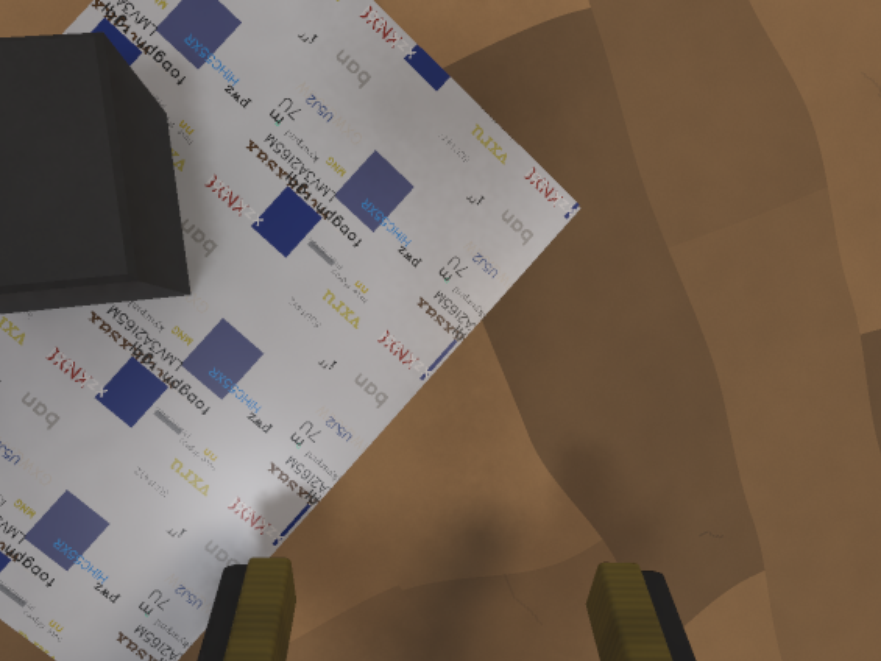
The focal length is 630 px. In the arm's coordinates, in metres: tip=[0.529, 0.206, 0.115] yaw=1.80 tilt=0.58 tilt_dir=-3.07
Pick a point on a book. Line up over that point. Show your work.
Book: pixel (237, 376)
Spot straight below the gripper: (415, 516)
Offset right in the picture ≈ -0.050 m
Offset up in the picture ≈ 0.044 m
Picture right, in the arm's axes = (cos(yaw), sin(yaw)) = (cos(1.80), sin(1.80)) = (-0.227, 0.974)
Picture up, in the arm's axes = (-sin(yaw), cos(yaw)) = (-0.974, -0.227)
Move = offset right × picture right + offset up × picture up = -0.050 × (-0.227, 0.974) + 0.044 × (-0.974, -0.227) = (-0.032, -0.059) m
New position = tip + move = (0.529, 0.206) + (-0.032, -0.059) = (0.497, 0.147) m
Length of the move = √((-0.032)² + (-0.059)²) = 0.067 m
Lined up already (within 0.02 m)? 0.067 ≥ 0.02, so no
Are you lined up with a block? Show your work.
Block: pixel (39, 178)
Spot straight below the gripper: (415, 516)
Offset right in the picture ≈ -0.077 m
Offset up in the picture ≈ 0.082 m
Picture right, in the arm's axes = (cos(yaw), sin(yaw)) = (cos(1.80), sin(1.80)) = (-0.227, 0.974)
Picture up, in the arm's axes = (-sin(yaw), cos(yaw)) = (-0.974, -0.227)
Move = offset right × picture right + offset up × picture up = -0.077 × (-0.227, 0.974) + 0.082 × (-0.974, -0.227) = (-0.062, -0.094) m
New position = tip + move = (0.529, 0.206) + (-0.062, -0.094) = (0.467, 0.112) m
Length of the move = √((-0.062)² + (-0.094)²) = 0.113 m
Lined up (within 0.02 m)? 0.113 ≥ 0.02, so no
